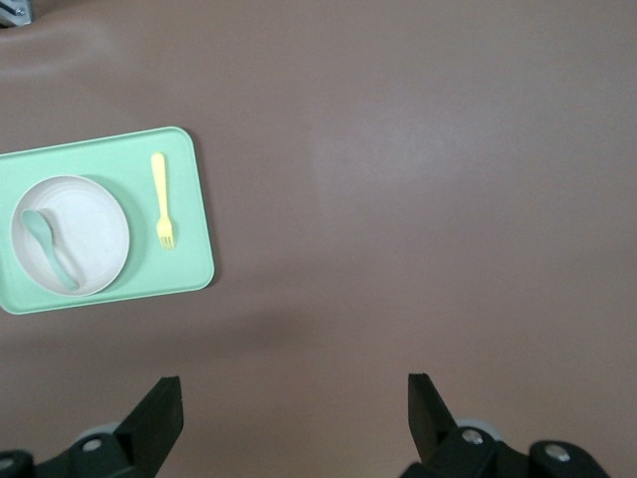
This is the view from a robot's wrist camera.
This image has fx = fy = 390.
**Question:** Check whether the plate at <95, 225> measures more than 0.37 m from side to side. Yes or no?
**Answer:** no

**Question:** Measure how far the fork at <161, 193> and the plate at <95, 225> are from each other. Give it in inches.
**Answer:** roughly 4.9 in

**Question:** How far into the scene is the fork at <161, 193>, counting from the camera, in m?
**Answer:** roughly 0.622 m

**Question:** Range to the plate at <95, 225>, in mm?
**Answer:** roughly 629 mm

